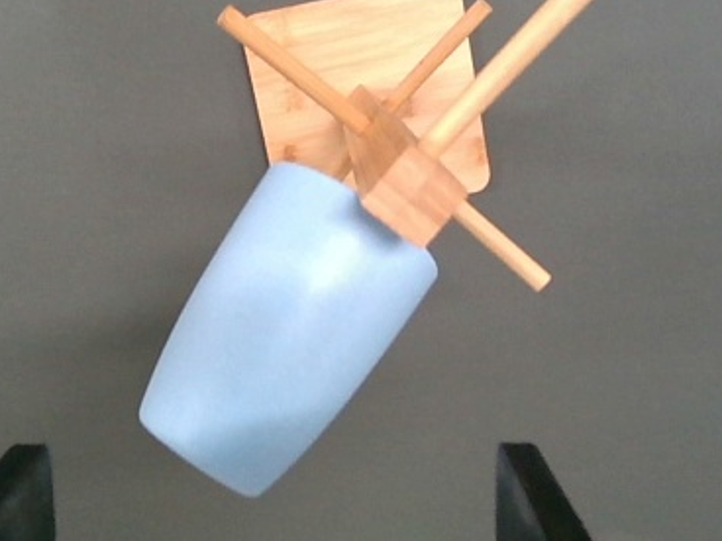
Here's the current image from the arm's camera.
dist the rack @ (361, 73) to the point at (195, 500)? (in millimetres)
381 millimeters
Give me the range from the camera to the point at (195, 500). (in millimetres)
Looks like 650 millimeters.
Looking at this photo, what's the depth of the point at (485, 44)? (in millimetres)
It's 556 millimeters away.
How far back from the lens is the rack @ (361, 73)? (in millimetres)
It's about 547 millimeters away.
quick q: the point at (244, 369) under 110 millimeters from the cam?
nope
